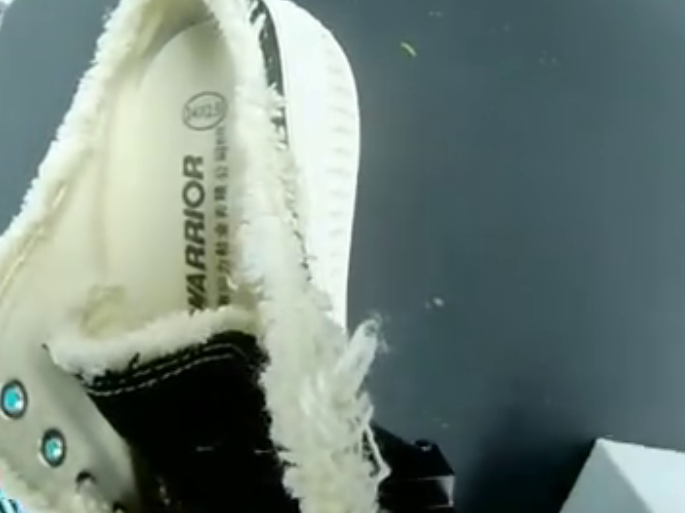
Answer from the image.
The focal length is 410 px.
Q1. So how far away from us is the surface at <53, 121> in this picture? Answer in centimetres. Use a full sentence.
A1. From the viewpoint of this photo, the surface at <53, 121> is 34.2 cm away.

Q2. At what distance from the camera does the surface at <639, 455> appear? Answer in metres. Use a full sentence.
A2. Looking through the camera, the surface at <639, 455> is about 0.200 m away.

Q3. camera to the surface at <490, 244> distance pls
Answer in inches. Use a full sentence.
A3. The surface at <490, 244> lies at roughly 9.8 in from the camera.

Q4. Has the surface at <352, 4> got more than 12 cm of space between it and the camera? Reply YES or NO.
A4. YES

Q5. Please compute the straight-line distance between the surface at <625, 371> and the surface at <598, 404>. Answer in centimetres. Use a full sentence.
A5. The actual distance between the surface at <625, 371> and the surface at <598, 404> is close to 2.9 cm.

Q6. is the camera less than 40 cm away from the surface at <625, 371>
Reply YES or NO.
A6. YES

